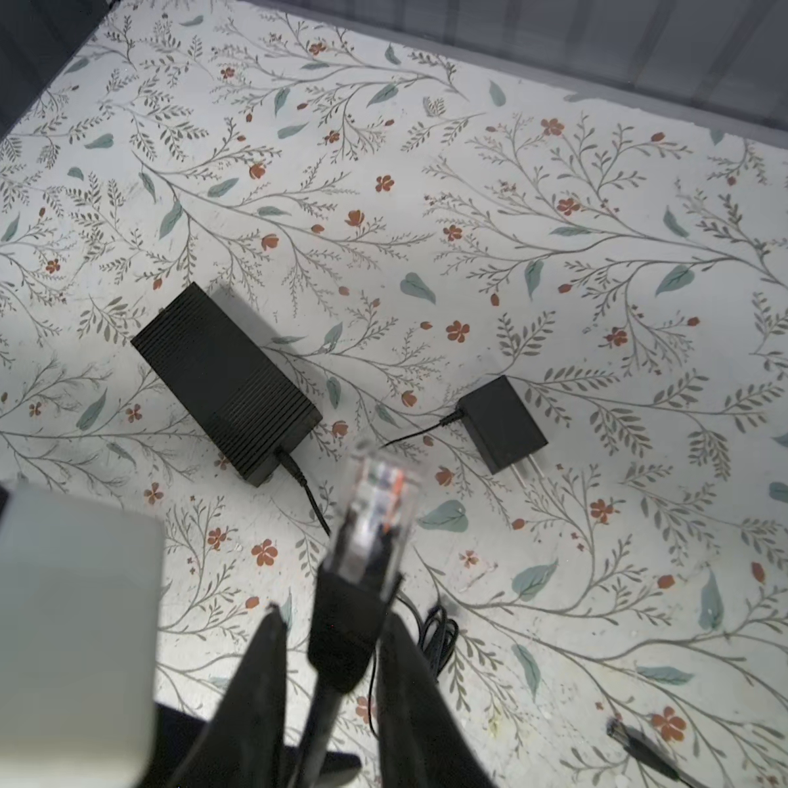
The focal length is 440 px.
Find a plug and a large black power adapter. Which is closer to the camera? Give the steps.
Plug: pixel (505, 433), depth ≈ 27.6 cm
Large black power adapter: pixel (220, 375), depth ≈ 31.5 cm
Comparison: 27.6 < 31.5
Closer: plug
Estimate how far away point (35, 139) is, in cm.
45.8
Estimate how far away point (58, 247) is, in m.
0.408
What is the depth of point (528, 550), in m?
0.276
